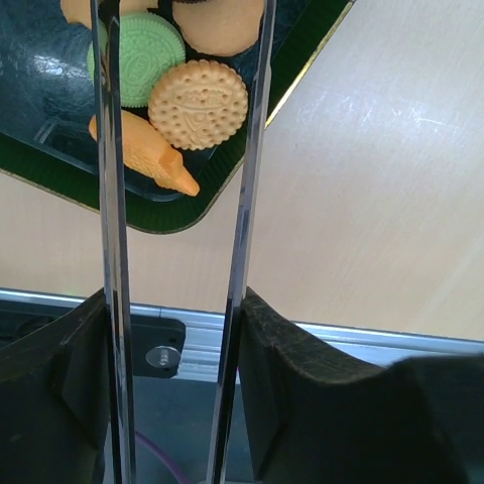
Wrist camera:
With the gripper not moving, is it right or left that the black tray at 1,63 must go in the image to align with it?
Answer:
right
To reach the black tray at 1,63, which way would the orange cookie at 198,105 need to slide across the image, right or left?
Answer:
left
